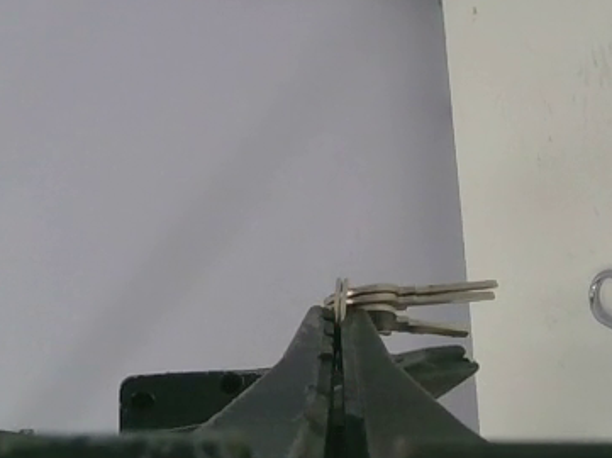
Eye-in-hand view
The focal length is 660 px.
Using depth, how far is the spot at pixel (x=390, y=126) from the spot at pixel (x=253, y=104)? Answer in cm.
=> 18.3
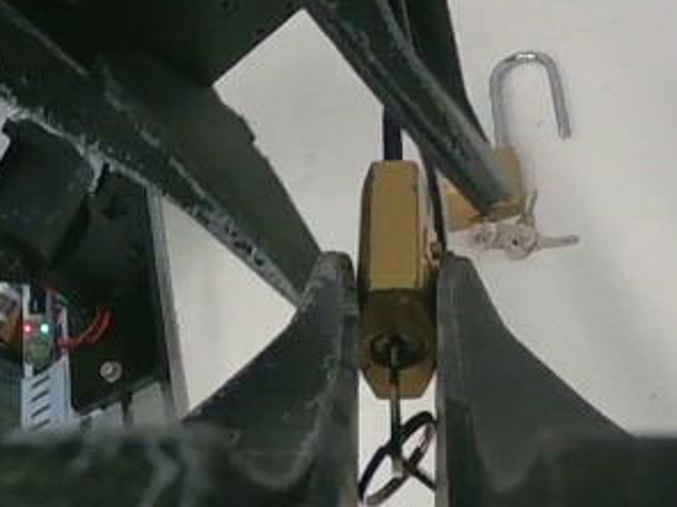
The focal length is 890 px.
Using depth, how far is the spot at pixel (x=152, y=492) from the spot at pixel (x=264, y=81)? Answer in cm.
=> 68.1
